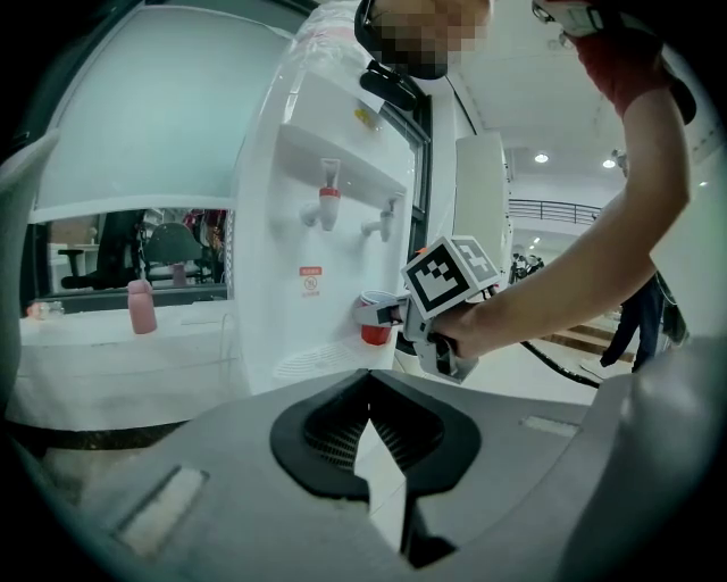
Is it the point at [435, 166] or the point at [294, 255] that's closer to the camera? The point at [294, 255].
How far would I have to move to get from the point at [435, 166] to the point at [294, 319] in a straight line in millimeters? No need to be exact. 1909 millimetres.
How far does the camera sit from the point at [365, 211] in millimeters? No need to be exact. 274 millimetres.
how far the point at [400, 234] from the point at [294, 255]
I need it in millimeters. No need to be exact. 206 millimetres.
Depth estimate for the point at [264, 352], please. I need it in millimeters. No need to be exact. 165 millimetres.
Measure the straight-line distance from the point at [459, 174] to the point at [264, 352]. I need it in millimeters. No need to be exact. 1848 millimetres.
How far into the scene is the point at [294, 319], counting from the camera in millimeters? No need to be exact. 219 millimetres.
